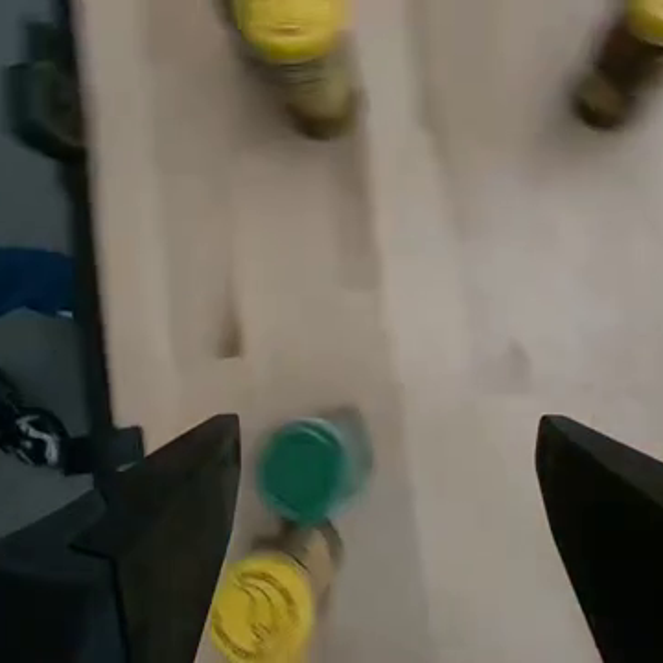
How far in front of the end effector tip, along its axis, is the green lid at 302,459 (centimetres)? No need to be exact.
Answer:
13
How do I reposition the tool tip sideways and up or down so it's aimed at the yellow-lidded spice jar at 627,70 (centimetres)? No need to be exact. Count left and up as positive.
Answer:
[-14, +7]
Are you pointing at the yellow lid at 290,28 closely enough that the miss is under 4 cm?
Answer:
No
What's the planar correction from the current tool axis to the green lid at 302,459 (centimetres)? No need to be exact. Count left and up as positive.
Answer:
[+2, -9]
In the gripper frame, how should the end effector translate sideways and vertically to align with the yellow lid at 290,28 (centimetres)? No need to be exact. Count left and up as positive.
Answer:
[+3, +9]
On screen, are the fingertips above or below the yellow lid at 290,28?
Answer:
Below
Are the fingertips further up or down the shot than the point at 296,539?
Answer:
Up
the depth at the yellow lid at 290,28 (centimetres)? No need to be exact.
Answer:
28
